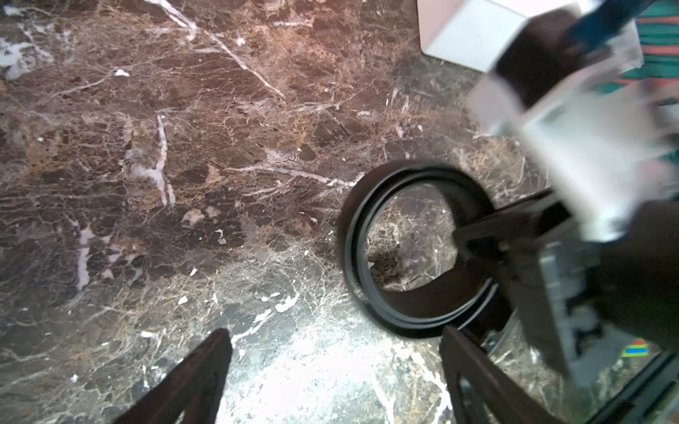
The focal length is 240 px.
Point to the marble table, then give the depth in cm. (183, 184), 19.0 centimeters
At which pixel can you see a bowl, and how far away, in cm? no bowl in this image
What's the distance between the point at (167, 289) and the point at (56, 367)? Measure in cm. 7.0 centimeters
